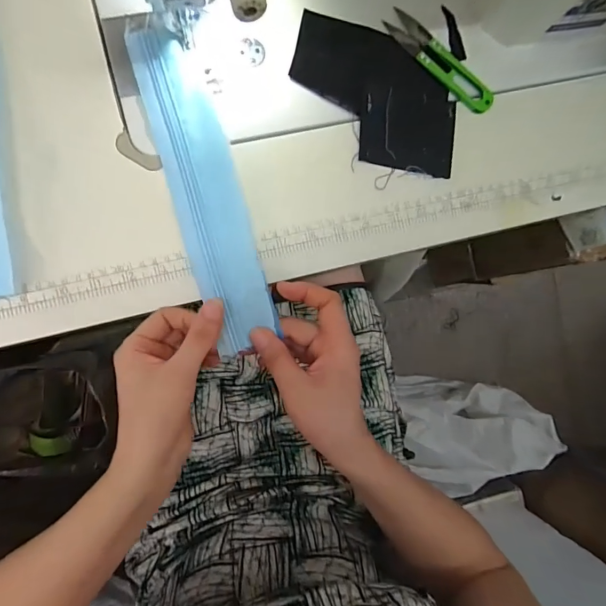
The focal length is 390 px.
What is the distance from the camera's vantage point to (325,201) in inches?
13.32

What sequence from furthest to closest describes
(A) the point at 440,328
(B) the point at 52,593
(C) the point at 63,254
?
1. (A) the point at 440,328
2. (C) the point at 63,254
3. (B) the point at 52,593

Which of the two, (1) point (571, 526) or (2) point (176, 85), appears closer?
(2) point (176, 85)

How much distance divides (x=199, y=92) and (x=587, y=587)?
113.3 centimetres

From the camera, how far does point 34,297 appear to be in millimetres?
301

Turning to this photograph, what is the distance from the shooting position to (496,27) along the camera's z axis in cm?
35.7

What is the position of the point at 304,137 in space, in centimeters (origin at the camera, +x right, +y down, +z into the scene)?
(0.1, -14.0, 33.2)

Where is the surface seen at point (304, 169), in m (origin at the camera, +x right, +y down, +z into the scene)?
(0.001, -0.113, 0.332)

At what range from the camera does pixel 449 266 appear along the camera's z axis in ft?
3.007

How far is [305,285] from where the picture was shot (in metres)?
0.310

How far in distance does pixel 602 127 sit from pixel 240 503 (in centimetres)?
50.7

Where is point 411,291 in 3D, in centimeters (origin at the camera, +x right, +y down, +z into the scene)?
(29.0, -3.1, 106.1)

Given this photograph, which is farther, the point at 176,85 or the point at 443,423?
the point at 443,423

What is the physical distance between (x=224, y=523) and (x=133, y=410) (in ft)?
0.681

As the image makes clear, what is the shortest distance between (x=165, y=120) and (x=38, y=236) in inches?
5.44

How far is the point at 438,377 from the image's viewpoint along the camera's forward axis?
1084 mm

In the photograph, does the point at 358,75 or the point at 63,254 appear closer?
the point at 63,254

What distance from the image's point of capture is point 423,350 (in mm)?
1091

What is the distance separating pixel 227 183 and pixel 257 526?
327 millimetres

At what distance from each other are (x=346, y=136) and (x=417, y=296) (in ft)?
2.523

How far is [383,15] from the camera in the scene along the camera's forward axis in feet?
1.141

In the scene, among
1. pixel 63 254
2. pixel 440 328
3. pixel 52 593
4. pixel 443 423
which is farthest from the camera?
pixel 440 328

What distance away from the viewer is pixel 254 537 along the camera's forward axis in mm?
370
